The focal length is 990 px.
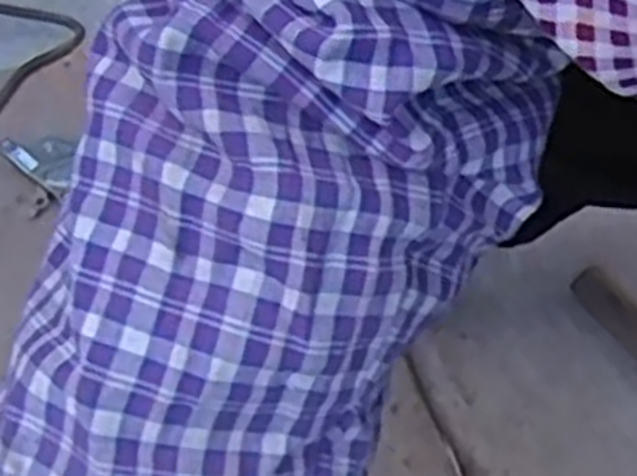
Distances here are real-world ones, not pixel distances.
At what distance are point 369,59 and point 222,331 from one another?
8.2 cm

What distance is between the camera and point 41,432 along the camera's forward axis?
10.88 inches

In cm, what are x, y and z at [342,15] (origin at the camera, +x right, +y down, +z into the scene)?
(0.6, -5.4, 23.5)

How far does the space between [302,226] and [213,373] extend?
0.149ft

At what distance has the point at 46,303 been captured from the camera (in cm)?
30.1

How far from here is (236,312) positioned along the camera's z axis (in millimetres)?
267

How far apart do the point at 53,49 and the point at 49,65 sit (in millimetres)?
24

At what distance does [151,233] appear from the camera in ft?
0.884

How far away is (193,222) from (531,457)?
22.68 inches

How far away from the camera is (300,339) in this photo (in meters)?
0.272

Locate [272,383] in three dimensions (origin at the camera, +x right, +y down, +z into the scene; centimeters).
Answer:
(-1.2, 3.9, 27.7)

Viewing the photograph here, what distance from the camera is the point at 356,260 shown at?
27.2cm

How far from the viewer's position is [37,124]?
87.5 cm

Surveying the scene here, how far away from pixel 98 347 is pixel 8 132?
0.654 meters

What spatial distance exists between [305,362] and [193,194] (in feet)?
0.182

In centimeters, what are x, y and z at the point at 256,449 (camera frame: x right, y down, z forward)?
(-1.7, 5.9, 28.7)

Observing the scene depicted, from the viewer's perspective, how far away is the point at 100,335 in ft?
0.870

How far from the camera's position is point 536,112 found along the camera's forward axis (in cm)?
30.5
